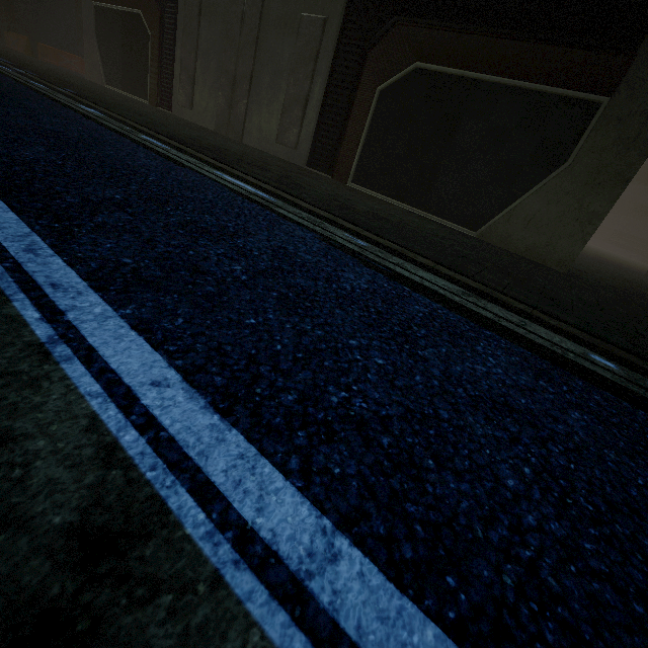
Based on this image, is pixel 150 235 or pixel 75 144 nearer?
pixel 150 235

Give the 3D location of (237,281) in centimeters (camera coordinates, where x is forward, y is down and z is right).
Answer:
(220, -29, -59)

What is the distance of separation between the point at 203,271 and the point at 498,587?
2.13 metres

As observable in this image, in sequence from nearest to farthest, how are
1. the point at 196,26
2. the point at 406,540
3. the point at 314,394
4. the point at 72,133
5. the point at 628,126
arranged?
the point at 406,540, the point at 314,394, the point at 72,133, the point at 628,126, the point at 196,26

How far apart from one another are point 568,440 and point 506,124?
820 centimetres

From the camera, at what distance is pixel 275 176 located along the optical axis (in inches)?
269

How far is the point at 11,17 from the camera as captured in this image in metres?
20.2

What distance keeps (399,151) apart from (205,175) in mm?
6081

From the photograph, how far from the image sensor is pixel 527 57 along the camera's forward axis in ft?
22.6

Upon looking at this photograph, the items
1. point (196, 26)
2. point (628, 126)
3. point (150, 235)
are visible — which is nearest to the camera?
point (150, 235)

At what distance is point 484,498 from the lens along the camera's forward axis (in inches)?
49.2

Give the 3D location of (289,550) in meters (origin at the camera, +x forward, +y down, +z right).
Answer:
(0.89, 0.62, -0.10)

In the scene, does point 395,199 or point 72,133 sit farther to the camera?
point 395,199

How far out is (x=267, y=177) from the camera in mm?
6371

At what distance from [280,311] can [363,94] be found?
9.56m

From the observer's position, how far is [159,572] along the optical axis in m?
0.77

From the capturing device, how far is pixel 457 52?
7.59 m

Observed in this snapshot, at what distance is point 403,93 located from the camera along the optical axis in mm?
8516

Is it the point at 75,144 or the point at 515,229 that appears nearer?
the point at 75,144

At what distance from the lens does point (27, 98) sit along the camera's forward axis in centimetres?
619

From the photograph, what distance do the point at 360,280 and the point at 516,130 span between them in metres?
7.16

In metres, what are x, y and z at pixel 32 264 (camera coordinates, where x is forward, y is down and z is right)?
(1.67, -0.31, -1.50)

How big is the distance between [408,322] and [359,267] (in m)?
1.03
